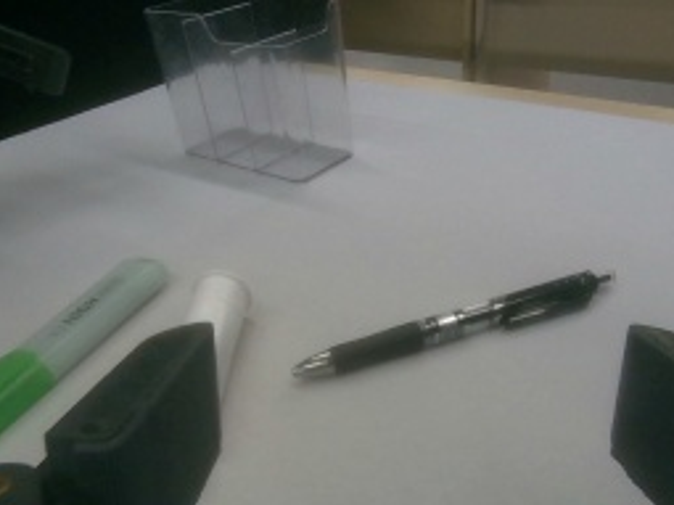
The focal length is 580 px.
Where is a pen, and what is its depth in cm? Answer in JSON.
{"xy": [3, 389], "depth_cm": 22.2}
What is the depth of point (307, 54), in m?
0.332
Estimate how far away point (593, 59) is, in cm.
162.3
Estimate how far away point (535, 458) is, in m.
0.192
